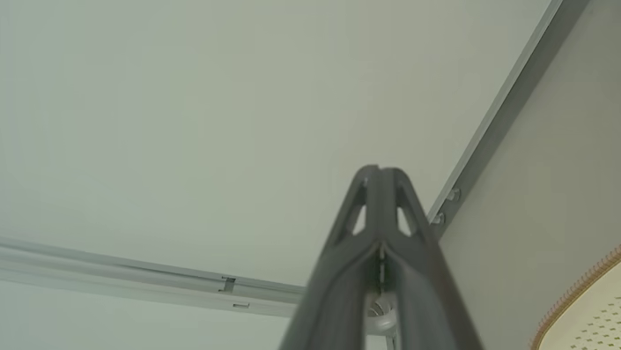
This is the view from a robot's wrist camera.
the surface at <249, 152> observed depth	91.2 centimeters
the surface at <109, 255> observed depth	109.6 centimeters
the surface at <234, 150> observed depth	90.9 centimeters
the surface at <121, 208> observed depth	100.9 centimeters
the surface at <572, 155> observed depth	67.8 centimeters
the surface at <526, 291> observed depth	73.2 centimeters
